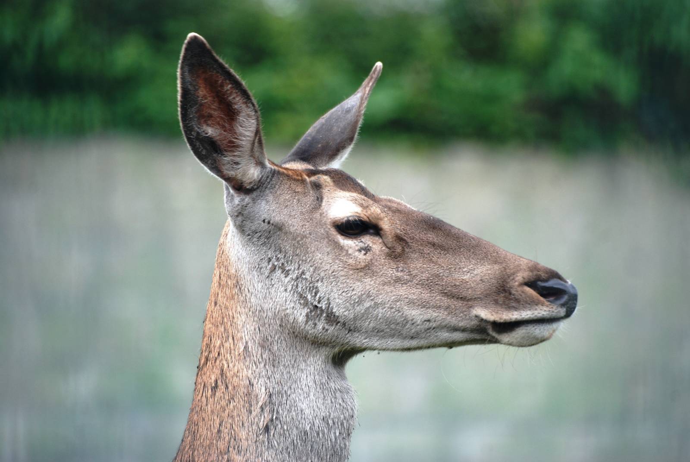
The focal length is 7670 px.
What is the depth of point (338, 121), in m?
7.685
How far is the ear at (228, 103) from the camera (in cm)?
751.0
